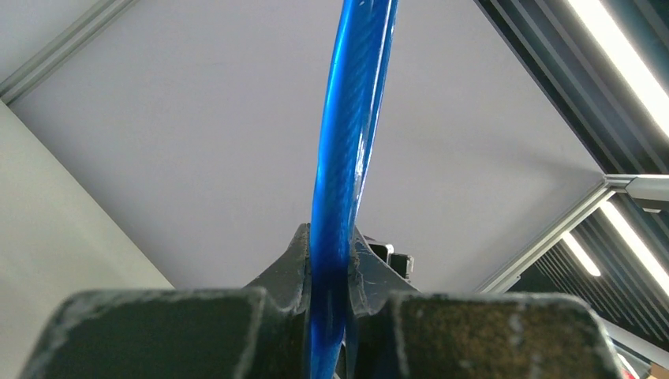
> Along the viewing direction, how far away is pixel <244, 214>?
0.780m.
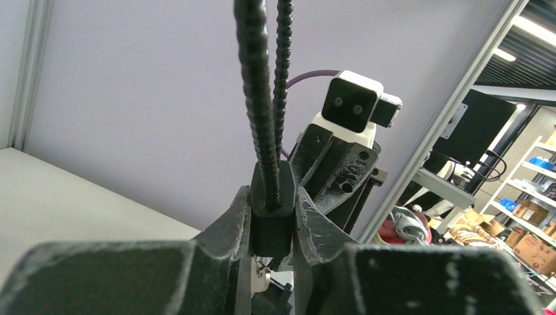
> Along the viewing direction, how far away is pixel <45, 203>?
0.647m.
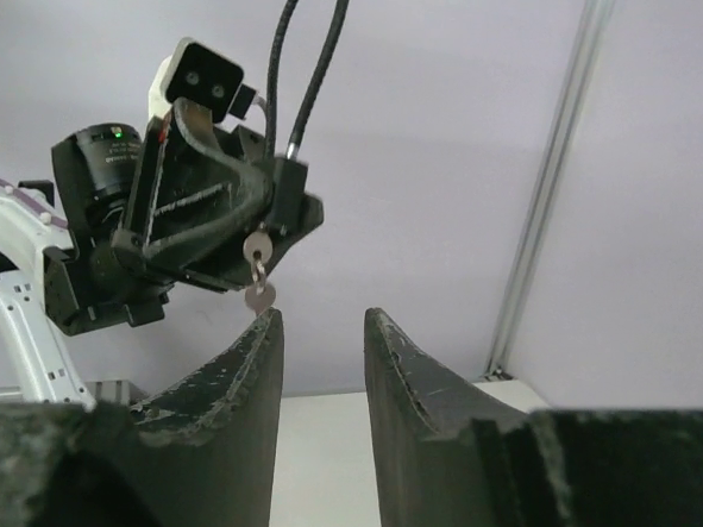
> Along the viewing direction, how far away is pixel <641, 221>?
0.813m.
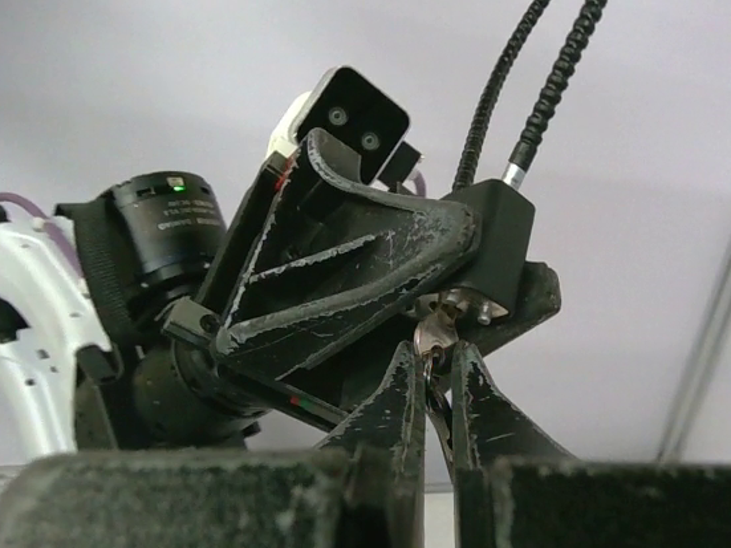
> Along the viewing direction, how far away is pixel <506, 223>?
0.133m.
